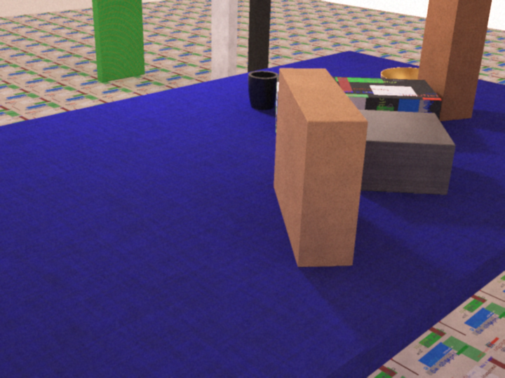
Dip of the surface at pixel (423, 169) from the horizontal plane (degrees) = 90 deg
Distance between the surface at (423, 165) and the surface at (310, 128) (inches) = 9.3 inches
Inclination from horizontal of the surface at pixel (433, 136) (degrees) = 0 deg
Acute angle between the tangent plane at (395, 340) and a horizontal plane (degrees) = 90 deg
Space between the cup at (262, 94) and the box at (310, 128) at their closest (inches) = 11.0 inches
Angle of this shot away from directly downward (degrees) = 65 deg
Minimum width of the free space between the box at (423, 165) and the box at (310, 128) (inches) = 1.5 inches
